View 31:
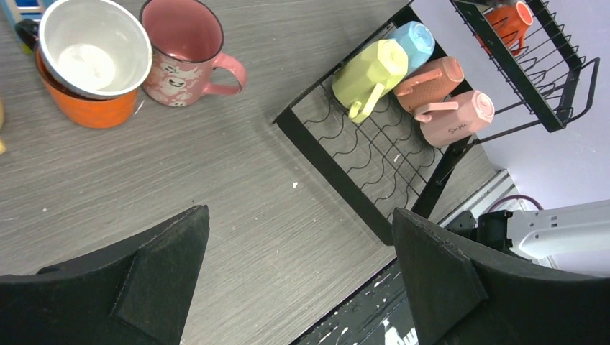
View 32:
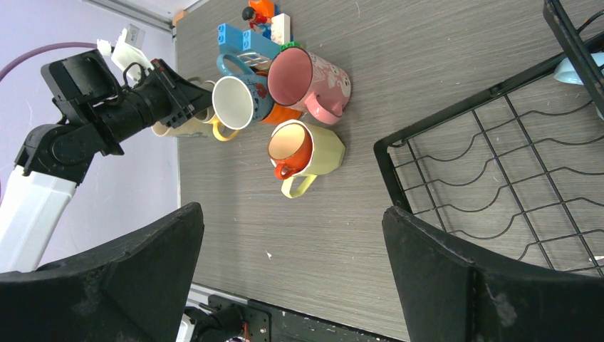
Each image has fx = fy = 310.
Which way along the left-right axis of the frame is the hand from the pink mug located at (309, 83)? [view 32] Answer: Left
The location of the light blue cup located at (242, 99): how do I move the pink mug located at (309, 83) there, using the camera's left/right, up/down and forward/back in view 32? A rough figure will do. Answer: 10 centimetres left / 1 centimetre down / 6 centimetres forward
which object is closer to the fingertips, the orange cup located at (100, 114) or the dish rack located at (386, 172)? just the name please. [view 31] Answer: The orange cup
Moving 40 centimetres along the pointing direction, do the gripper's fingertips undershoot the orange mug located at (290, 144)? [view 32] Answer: No
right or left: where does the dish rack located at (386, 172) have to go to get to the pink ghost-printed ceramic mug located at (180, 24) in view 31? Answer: Left
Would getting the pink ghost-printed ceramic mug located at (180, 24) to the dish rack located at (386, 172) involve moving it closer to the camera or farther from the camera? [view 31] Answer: Farther
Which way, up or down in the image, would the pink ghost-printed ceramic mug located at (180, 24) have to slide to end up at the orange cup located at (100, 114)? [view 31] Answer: Down
